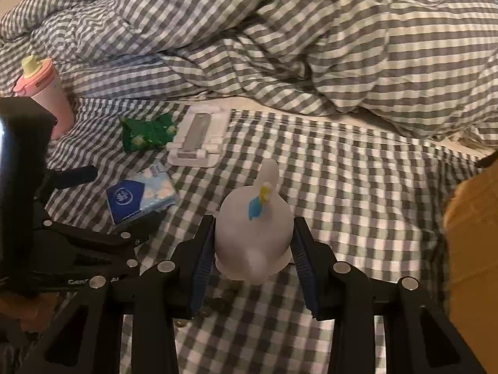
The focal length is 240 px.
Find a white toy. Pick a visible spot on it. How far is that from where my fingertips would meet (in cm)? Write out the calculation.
Where the fingertips would meet: pixel (256, 226), depth ≈ 12.9 cm
White toy: pixel (254, 230), depth ≈ 9.9 cm
Ahead = object depth − fingertip depth = 9.9 − 12.9 = -3.0 cm
Right of the fingertips ≈ -0.1 cm
Down from the fingertips ≈ -0.7 cm
Total distance = √(ahead² + right² + down²) = √((-3.0)² + (-0.1)² + (-0.7)²) = 3.1 cm
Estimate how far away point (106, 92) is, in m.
0.350
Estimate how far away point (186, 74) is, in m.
0.325
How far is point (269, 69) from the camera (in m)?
0.313
